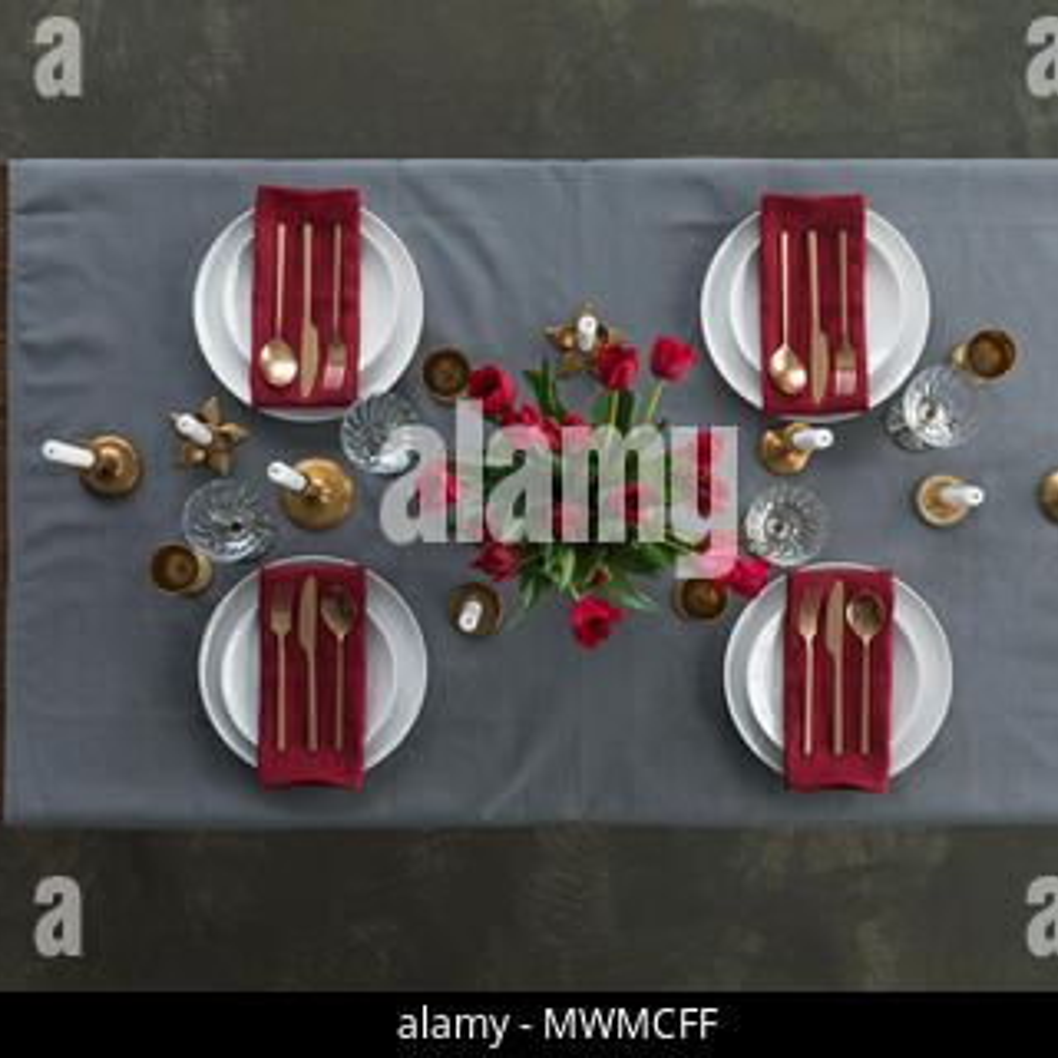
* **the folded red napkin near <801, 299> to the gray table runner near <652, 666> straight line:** 49 centimetres
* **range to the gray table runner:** 141 centimetres
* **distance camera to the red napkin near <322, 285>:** 138 centimetres
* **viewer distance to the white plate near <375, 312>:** 139 centimetres
